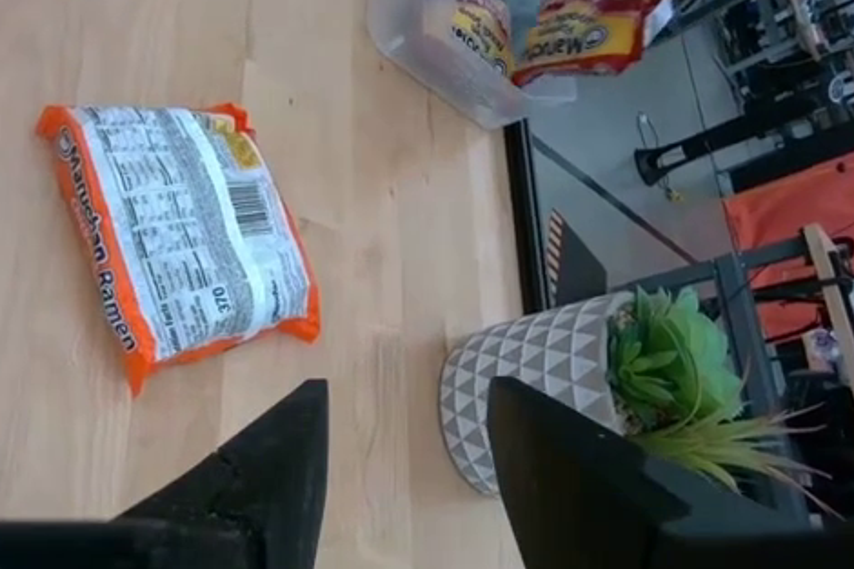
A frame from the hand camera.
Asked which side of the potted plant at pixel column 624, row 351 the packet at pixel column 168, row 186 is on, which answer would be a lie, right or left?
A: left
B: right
B
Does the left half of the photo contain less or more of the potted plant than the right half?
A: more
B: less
B
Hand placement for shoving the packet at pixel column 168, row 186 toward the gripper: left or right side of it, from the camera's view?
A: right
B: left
B
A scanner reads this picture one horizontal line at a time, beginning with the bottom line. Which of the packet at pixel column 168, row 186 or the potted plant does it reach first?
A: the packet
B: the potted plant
B
